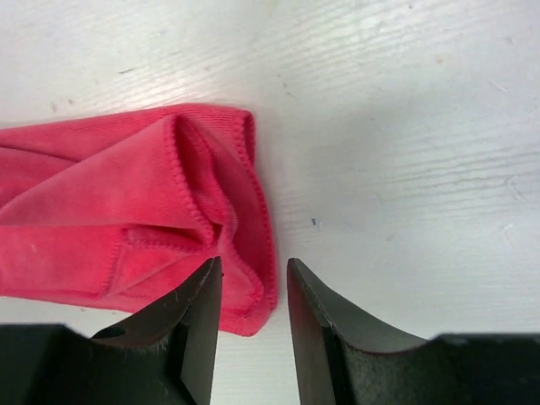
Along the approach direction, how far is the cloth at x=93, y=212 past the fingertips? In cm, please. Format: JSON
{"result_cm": 5.4}
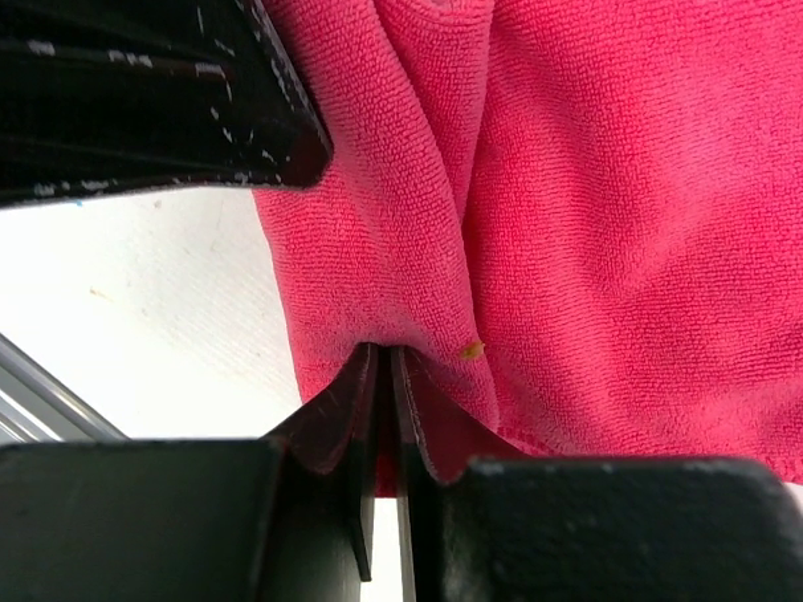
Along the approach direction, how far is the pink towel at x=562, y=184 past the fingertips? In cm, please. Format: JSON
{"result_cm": 1.5}
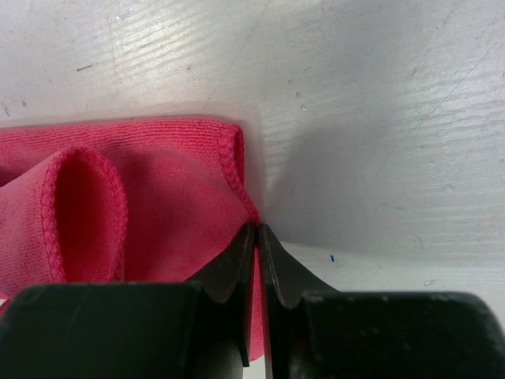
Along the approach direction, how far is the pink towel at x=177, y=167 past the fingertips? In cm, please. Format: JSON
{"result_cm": 1.3}
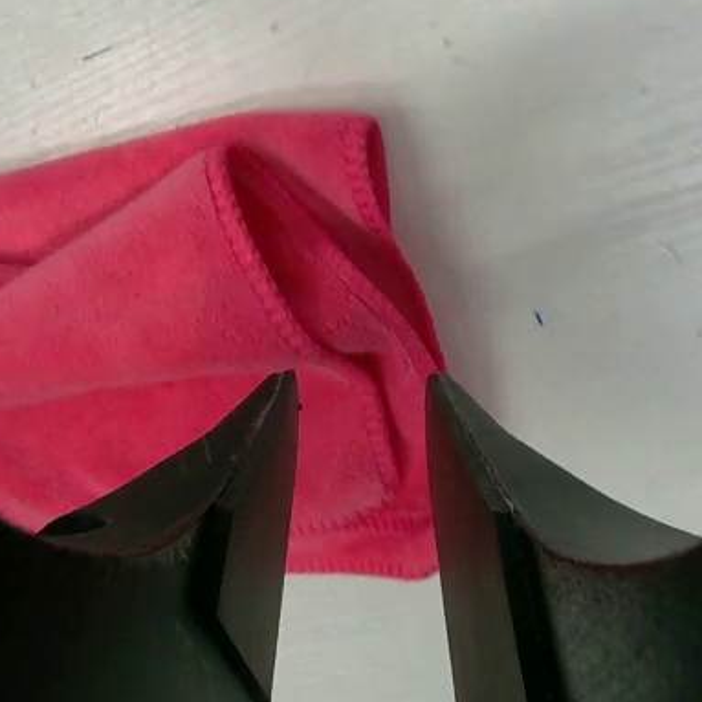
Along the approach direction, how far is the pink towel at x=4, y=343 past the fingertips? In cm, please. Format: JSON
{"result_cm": 3.3}
